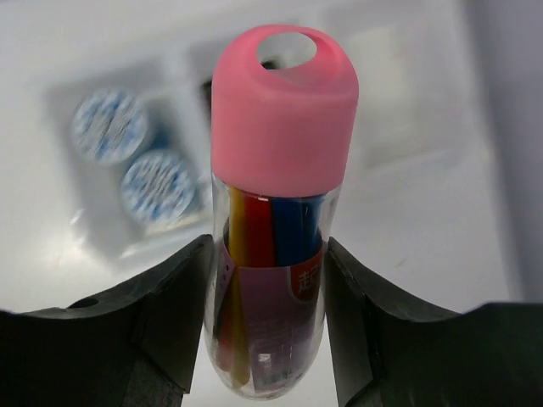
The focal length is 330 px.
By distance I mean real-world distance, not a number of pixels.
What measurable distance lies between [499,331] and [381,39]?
39.3cm

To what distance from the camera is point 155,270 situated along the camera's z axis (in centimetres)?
10.3

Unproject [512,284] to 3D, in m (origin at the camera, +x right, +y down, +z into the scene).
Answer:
(0.276, 0.099, 0.389)

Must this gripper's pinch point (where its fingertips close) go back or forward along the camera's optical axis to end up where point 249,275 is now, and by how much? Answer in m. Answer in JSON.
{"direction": "back", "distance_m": 0.039}

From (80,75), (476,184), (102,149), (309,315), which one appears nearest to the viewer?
(309,315)

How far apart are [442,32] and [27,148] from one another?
1.530 ft

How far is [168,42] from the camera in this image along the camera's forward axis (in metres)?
0.350

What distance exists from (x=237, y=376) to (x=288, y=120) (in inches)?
3.78

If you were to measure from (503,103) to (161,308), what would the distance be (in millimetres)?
427

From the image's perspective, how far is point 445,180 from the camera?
377mm

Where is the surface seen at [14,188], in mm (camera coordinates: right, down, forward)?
(-275, -13, 343)

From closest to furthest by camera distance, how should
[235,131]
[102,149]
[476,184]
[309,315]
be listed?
[235,131] → [309,315] → [102,149] → [476,184]

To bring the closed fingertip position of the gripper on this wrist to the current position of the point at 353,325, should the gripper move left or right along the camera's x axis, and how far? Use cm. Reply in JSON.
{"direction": "right", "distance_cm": 2.4}

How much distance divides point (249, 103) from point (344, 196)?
0.286 meters

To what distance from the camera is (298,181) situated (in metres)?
0.104

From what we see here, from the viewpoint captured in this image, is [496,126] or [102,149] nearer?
[102,149]

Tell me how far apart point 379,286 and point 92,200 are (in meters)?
0.343

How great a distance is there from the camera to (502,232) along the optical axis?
387mm

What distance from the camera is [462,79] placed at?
1.226ft

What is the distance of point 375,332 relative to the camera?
2.53 inches

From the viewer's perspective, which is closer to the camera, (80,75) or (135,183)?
(135,183)

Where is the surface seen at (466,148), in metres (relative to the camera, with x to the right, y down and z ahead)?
(0.214, -0.060, 0.377)

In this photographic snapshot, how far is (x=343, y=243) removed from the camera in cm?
37.0

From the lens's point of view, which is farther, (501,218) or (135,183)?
(501,218)

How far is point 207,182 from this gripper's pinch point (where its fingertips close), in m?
0.175

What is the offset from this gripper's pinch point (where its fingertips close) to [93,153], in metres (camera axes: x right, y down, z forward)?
(-0.151, -0.060, 0.130)

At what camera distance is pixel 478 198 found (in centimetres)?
38.0
